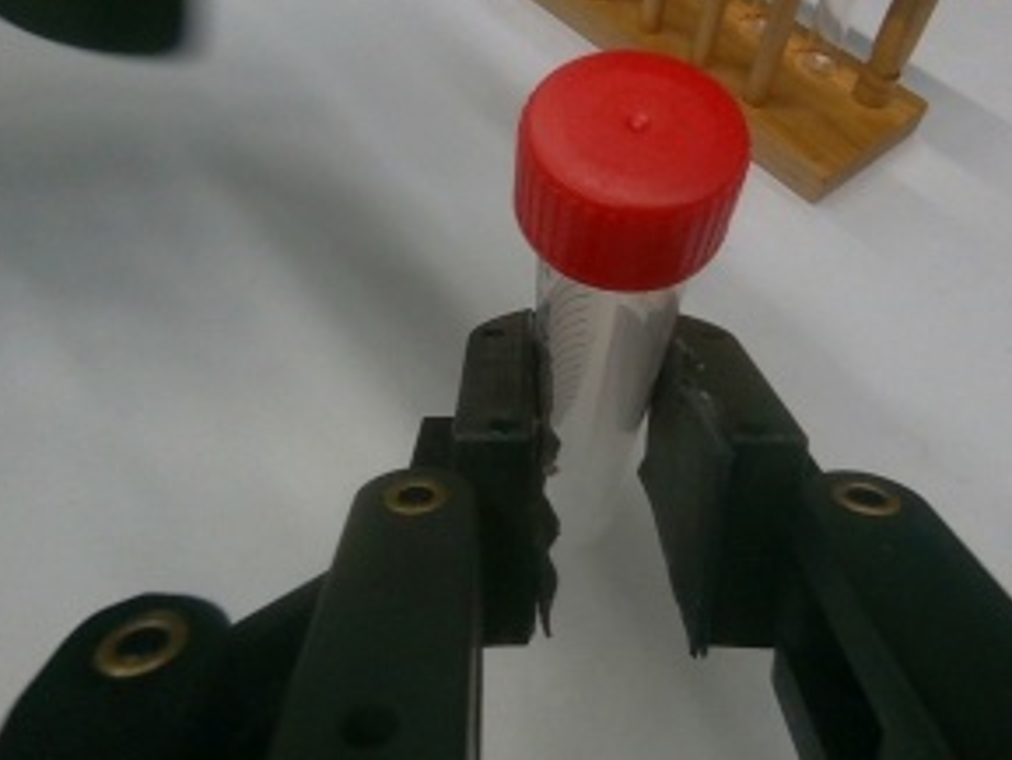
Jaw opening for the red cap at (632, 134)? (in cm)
1.8 centimetres
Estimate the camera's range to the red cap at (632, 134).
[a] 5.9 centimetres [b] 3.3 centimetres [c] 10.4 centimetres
a
